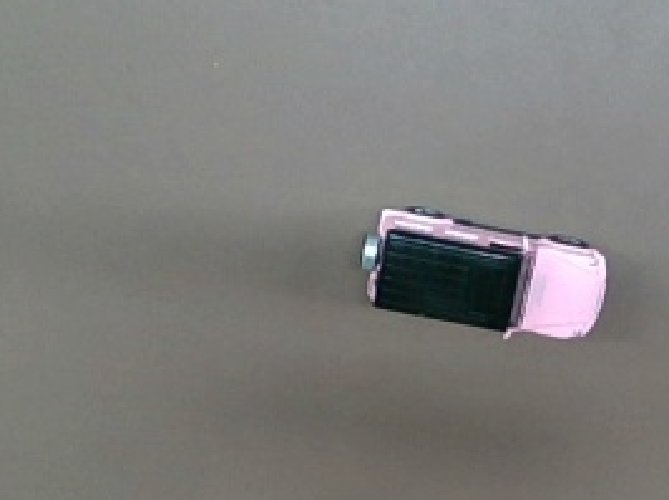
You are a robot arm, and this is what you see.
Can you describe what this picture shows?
A pink toy vehicle with a black roof and a spare wheel on its back sits on a plain grey-brown surface, seen from above.
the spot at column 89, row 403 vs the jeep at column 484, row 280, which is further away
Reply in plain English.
The spot at column 89, row 403 sits farther back.
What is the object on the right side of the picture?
It is a toy car.
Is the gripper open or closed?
The gripper can't be seen in this picture, so I can't tell.
